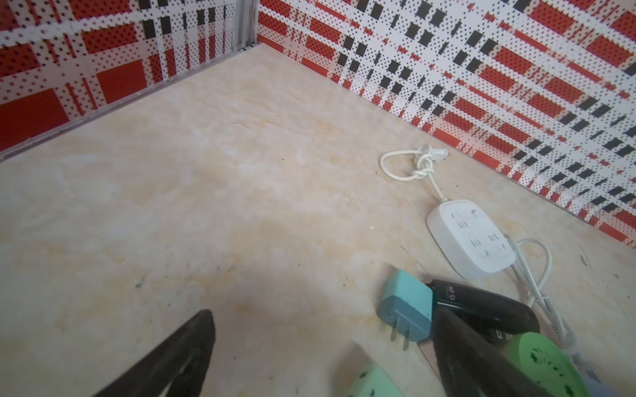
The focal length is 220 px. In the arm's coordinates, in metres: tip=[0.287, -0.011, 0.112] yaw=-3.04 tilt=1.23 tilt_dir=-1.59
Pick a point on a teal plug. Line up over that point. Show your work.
Teal plug: at (405, 312)
Spot straight below the gripper: (274, 365)
Offset right in the image ≈ 0.106 m
Offset up in the image ≈ 0.036 m
Image right, in the arm's axes = (cos(yaw), sin(yaw)) = (cos(-3.04), sin(-3.04)) = (-0.995, -0.101)
Image up, in the arm's axes = (-sin(yaw), cos(yaw)) = (0.101, -0.995)
Move = offset right × image right + offset up × image up = 0.106 × (-0.995, -0.101) + 0.036 × (0.101, -0.995) = (-0.102, -0.047) m
New position = tip + move = (0.287, -0.011) + (-0.102, -0.047) = (0.185, -0.058) m
Length of the move = √((-0.102)² + (-0.047)²) = 0.112 m
Lined up before the move (within 0.02 m)? 0.112 ≥ 0.02, so no
